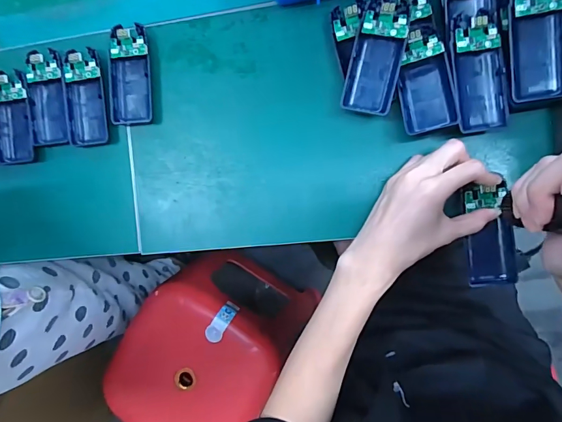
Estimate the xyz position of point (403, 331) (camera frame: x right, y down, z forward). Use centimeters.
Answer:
(15.3, 15.2, 48.1)

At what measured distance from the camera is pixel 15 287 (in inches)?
19.30

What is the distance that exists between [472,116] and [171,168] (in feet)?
0.997

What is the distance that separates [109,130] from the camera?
1.357ft

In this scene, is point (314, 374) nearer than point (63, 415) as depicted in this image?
Yes

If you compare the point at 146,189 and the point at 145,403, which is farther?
the point at 145,403

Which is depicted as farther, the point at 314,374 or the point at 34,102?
the point at 34,102

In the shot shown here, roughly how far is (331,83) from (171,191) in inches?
8.03

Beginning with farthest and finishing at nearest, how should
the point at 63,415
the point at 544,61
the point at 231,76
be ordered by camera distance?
the point at 63,415
the point at 231,76
the point at 544,61

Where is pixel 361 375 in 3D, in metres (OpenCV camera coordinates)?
(0.095, 0.195, 0.451)

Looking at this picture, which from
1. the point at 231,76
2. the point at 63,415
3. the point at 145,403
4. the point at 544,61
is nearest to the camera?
the point at 544,61

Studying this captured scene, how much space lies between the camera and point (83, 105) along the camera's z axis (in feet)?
1.380

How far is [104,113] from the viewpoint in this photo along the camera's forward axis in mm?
410

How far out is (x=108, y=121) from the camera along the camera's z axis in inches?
16.21

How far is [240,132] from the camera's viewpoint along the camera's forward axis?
40.5cm

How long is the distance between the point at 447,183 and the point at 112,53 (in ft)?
1.181

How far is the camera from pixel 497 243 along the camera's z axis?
1.198 feet

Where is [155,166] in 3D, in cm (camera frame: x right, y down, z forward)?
(-13.8, -4.8, 41.5)

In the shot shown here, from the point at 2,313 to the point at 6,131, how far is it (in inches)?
8.41

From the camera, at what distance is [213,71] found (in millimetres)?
406

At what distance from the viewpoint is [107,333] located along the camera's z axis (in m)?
0.745

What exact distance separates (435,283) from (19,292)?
20.64 inches

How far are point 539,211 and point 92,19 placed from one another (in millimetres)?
498
